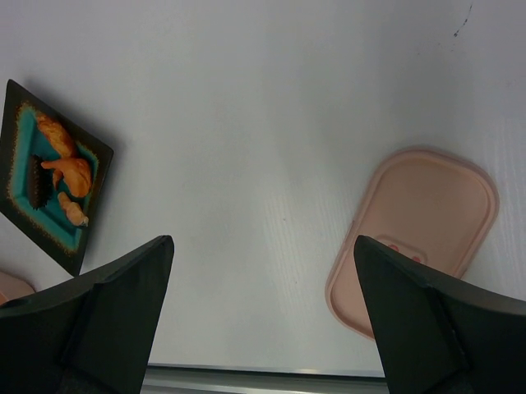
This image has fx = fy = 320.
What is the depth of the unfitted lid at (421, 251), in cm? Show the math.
True size ~ 10.3 cm
Edges: (355, 216), (463, 274)
Size in the image = sqrt((463 - 355)**2 + (274 - 216)**2) = 123 px
Depth = focal length * true size / size in the image = 320 * 10.3 / 123 = 26.8 cm
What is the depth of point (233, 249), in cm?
36.5
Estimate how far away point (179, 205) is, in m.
0.39
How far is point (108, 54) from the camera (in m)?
0.39
